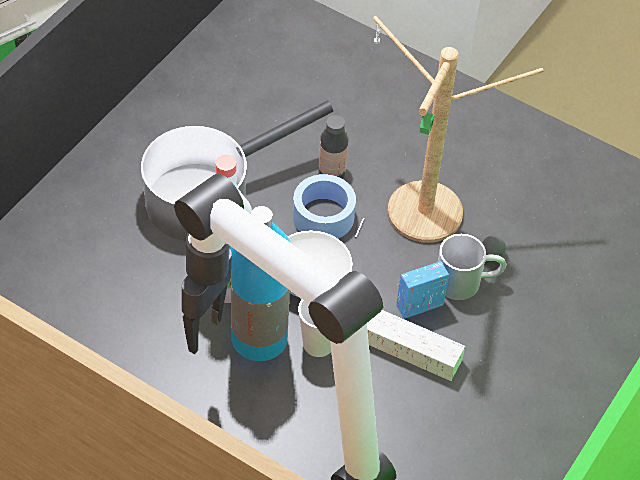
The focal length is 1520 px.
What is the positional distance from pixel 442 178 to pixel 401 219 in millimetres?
127

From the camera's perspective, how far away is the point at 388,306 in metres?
2.42

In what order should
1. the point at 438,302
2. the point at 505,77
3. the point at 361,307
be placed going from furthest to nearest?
the point at 505,77, the point at 438,302, the point at 361,307

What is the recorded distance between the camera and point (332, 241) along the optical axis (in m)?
2.46

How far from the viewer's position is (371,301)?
71.11 inches

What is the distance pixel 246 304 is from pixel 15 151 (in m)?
0.49

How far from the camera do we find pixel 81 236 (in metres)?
2.48

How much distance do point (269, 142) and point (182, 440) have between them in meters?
0.89

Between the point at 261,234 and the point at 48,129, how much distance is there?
28.78 inches

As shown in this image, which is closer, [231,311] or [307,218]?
[231,311]

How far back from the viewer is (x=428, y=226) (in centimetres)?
250.4

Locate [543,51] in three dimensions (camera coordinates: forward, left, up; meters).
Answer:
(3.827, -0.562, 0.474)

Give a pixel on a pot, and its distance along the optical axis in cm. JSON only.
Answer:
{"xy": [196, 162], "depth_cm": 257.4}

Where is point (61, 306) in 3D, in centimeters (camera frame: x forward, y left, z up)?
(239.6, 40.7, -10.5)

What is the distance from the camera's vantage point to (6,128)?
237.5 centimetres

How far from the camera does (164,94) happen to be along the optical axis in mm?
2676

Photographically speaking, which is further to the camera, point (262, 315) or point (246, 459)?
point (262, 315)

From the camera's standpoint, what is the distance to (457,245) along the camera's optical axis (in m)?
2.43
